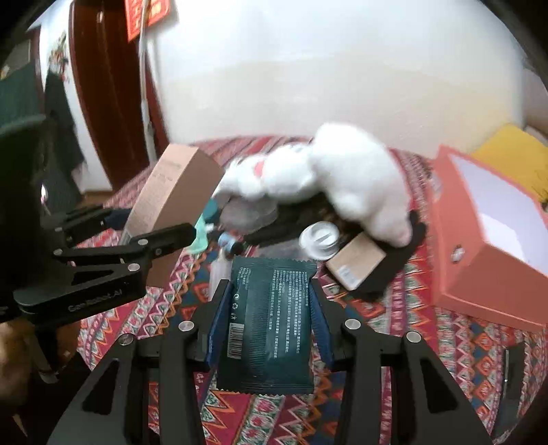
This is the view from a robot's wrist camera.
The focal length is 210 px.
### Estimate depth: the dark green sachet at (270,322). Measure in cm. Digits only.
10.1

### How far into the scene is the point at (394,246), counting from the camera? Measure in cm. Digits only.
29.4

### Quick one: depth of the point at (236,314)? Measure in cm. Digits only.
10.4

